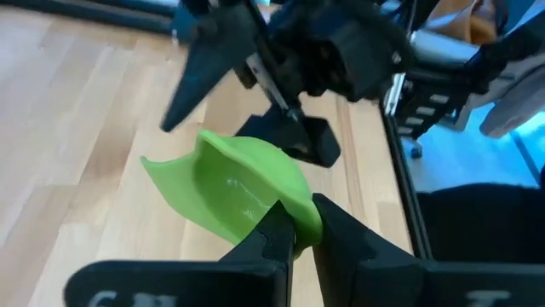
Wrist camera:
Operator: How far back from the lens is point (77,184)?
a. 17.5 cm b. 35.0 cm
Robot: b
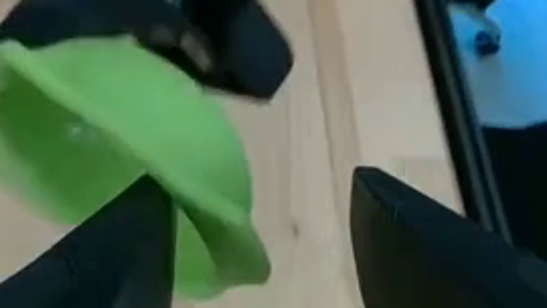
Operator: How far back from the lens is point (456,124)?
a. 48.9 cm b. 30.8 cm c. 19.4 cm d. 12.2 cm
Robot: a
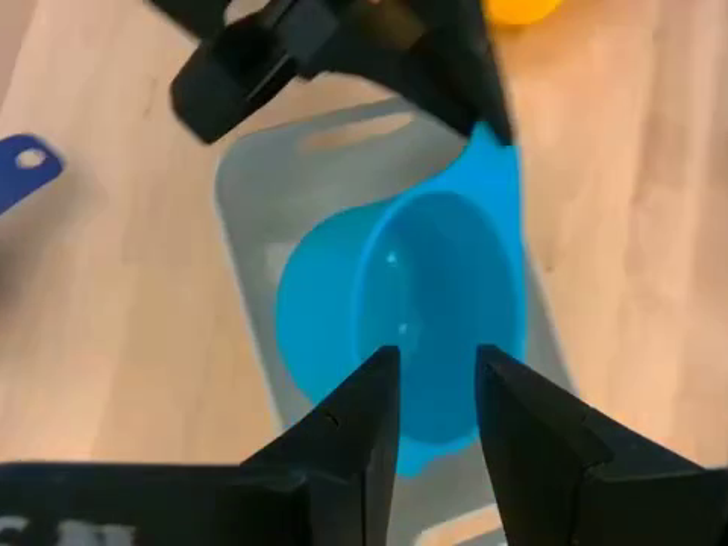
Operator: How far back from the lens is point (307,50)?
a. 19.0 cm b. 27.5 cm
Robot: a
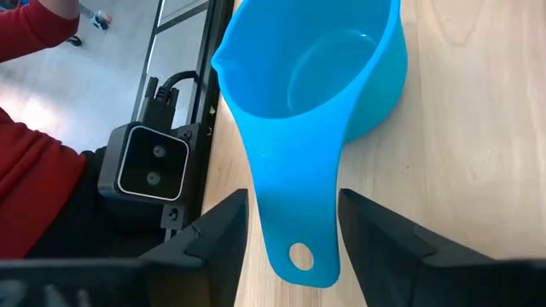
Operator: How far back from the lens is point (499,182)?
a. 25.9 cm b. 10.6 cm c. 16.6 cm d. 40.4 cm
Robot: b
